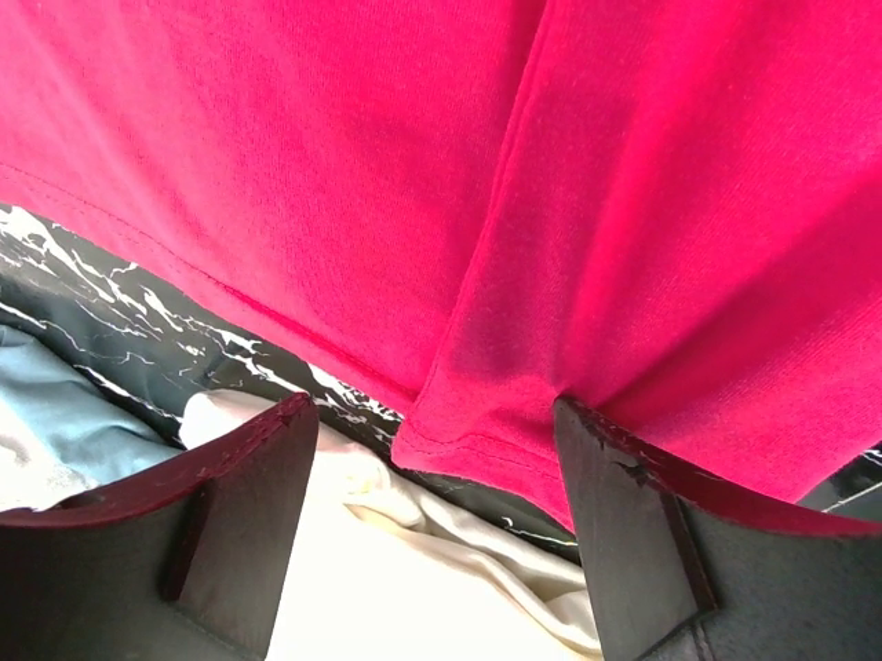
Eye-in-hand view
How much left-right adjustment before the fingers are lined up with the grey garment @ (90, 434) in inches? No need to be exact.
left 8in
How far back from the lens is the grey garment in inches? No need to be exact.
about 13in
